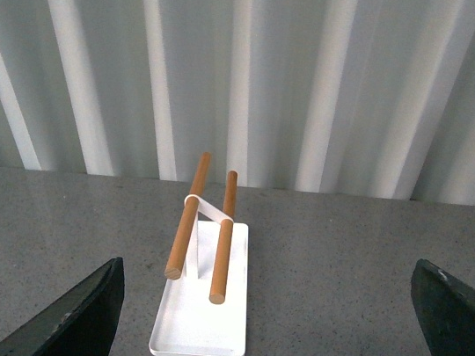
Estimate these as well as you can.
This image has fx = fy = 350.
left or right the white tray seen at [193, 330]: left
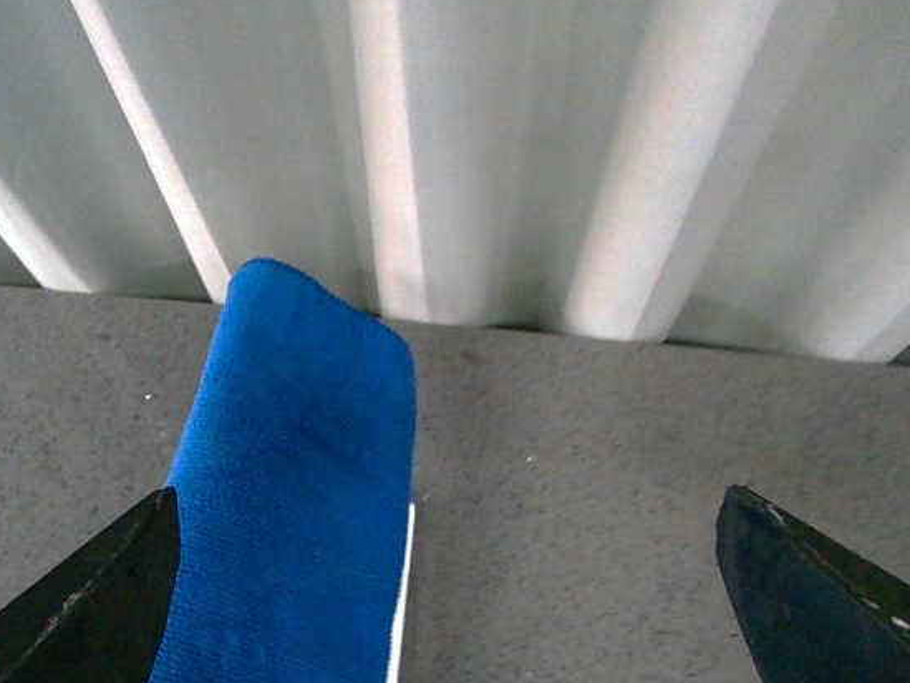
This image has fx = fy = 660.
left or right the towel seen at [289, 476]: left
